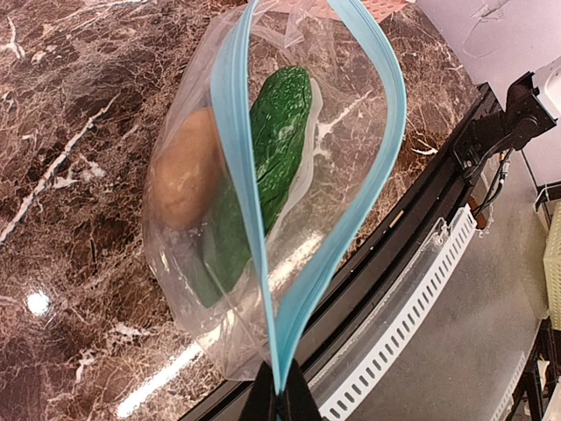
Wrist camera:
the point at (24, 210) camera range = 0.176 metres
depth diff the point at (511, 267) - the point at (138, 66) = 0.180 metres
sensor-to-point at (137, 123) distance = 0.222 metres
